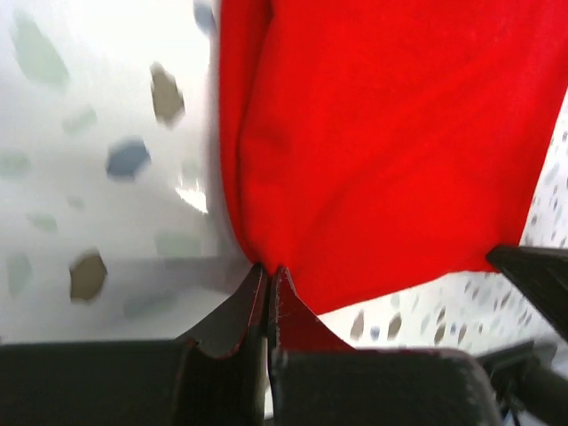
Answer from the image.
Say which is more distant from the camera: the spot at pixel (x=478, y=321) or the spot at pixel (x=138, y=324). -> the spot at pixel (x=478, y=321)
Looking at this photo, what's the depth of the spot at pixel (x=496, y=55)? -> about 0.20 meters
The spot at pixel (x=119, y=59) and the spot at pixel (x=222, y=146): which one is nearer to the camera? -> the spot at pixel (x=119, y=59)
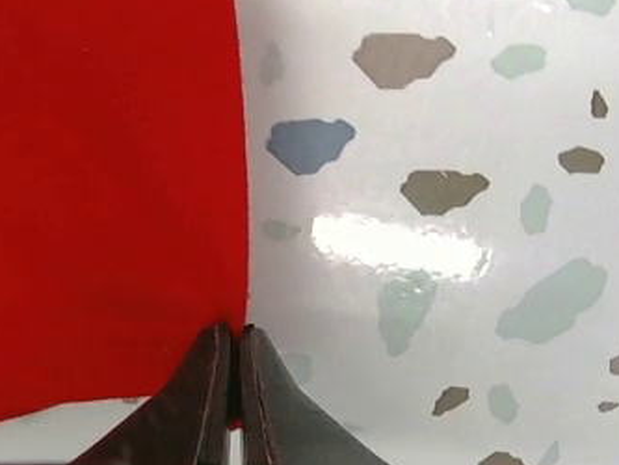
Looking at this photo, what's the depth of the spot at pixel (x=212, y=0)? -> about 0.14 meters
